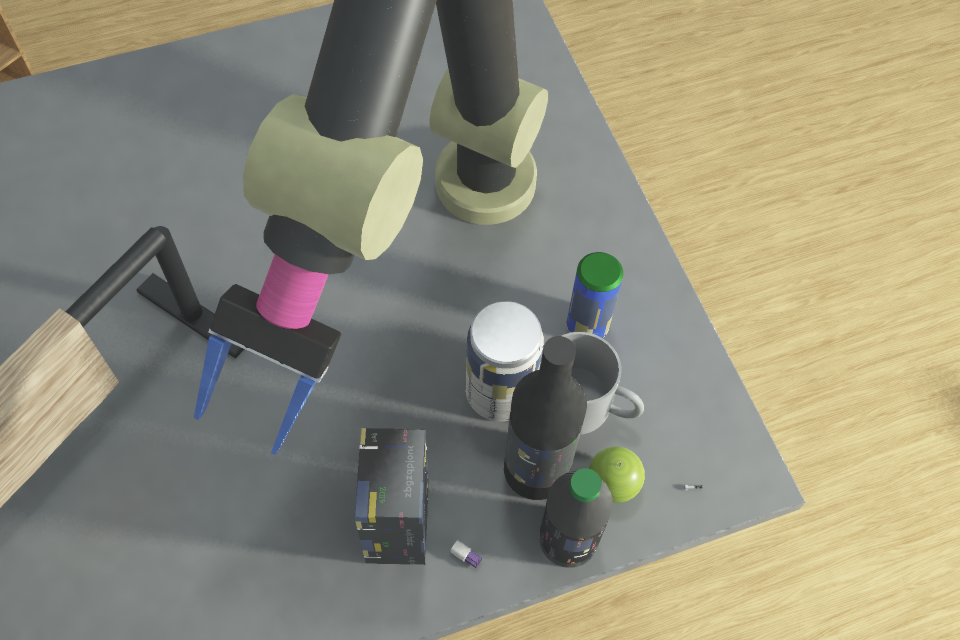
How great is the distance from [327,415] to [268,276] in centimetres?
38.4

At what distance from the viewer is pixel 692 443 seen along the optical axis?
1262 mm

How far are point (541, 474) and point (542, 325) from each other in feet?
0.794

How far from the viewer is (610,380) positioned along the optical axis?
1.262 metres

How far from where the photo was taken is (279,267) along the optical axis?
0.901 metres

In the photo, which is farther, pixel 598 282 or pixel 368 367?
pixel 368 367

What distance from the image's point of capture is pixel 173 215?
4.589 ft

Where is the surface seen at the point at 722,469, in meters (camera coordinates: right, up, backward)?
(0.282, -0.174, -1.247)

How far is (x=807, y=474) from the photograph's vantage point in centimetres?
224.2

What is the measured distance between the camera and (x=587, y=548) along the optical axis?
113.2 centimetres

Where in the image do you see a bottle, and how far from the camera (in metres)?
[575, 518], 1.068 metres

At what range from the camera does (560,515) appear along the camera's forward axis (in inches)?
42.38

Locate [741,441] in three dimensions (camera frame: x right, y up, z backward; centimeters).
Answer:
(30.9, -14.3, -126.5)

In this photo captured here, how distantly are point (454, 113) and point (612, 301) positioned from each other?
290 millimetres

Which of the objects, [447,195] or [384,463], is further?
[447,195]

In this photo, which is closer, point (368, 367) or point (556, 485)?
point (556, 485)

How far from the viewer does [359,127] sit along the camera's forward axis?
0.840 metres

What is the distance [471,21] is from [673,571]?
4.593 ft
